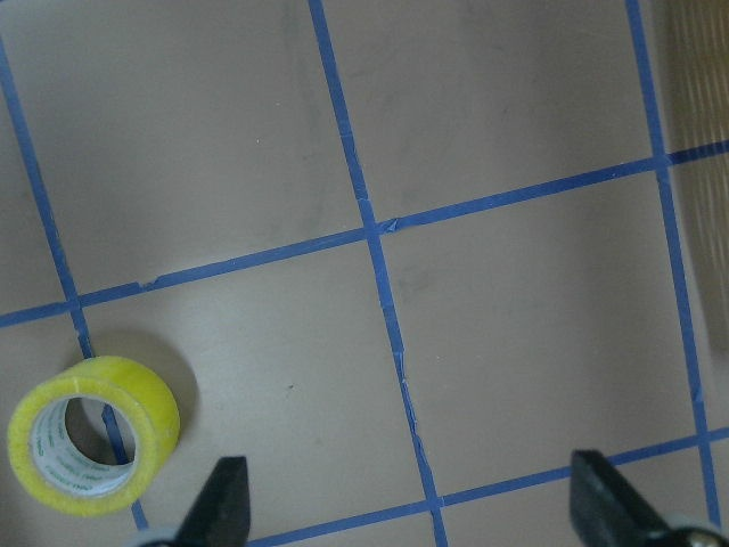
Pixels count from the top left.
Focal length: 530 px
[INFO] the tape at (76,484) z distance from camera: 16.2 in
[INFO] L/R of the tape w.r.t. gripper: Left
[INFO] required vertical TCP shift to the tape, wrist frame: Down by 5.3 in
